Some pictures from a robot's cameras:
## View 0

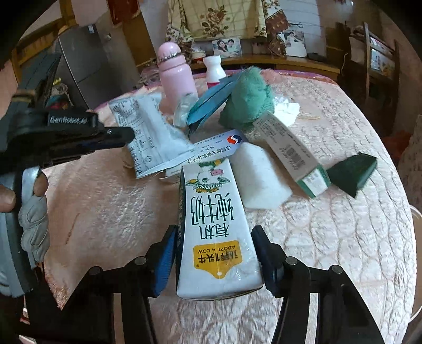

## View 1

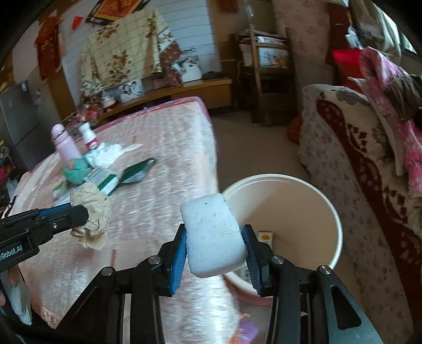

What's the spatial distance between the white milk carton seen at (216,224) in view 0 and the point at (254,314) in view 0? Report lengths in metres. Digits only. 0.082
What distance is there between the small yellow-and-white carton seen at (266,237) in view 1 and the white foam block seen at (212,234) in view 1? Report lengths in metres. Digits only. 0.428
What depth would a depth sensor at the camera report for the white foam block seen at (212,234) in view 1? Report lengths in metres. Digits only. 0.101
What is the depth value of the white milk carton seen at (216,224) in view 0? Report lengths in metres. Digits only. 0.103
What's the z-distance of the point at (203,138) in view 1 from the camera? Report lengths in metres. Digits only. 0.404
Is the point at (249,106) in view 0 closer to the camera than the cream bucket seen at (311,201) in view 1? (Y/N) Y
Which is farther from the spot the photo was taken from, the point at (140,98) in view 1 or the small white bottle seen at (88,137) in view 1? point at (140,98) in view 1
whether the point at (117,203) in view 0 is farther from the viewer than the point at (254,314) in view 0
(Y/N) Y
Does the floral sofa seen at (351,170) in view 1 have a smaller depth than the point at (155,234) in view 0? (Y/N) N
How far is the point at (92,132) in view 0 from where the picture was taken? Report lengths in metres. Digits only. 0.112
